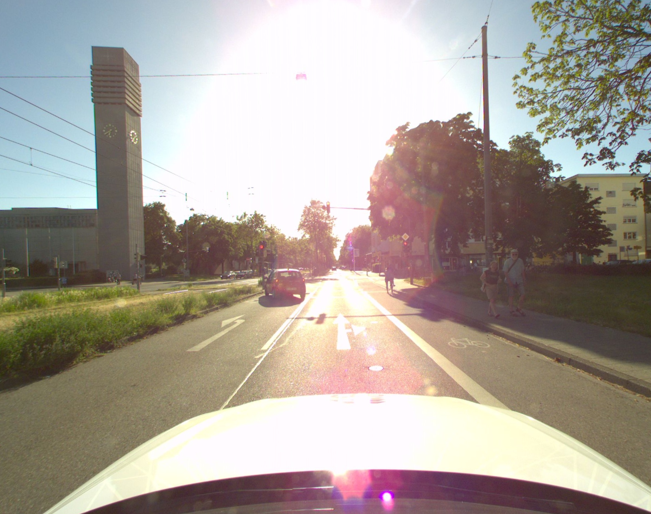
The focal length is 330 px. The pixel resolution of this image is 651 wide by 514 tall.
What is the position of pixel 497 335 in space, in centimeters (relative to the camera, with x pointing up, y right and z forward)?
(-172, 385, 705)

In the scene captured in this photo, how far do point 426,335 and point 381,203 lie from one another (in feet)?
65.1

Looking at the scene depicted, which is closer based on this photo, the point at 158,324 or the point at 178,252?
the point at 158,324

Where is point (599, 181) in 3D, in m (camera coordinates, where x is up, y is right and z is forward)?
(12.59, 45.96, 52.48)

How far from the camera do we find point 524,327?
7.05 m

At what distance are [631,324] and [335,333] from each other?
6199 millimetres

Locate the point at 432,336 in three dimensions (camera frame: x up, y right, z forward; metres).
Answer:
(-1.73, 2.39, 7.12)

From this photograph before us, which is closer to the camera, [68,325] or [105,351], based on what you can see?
[68,325]

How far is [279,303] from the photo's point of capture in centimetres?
1451

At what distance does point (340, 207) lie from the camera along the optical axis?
957 inches

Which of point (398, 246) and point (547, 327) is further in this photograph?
point (398, 246)

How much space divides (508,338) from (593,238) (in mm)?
32574

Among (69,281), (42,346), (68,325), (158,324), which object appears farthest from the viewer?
(69,281)

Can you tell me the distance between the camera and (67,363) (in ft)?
18.8

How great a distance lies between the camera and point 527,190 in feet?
79.7

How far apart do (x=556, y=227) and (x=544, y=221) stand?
928 millimetres

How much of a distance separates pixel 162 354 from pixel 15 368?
192cm

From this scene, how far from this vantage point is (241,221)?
62740mm

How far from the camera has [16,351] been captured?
518 cm

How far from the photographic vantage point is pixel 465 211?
2369 centimetres

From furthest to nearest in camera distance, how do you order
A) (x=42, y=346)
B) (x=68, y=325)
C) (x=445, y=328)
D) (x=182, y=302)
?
(x=182, y=302)
(x=445, y=328)
(x=68, y=325)
(x=42, y=346)

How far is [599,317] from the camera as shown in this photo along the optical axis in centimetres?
712

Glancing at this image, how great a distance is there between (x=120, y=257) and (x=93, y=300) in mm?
48389
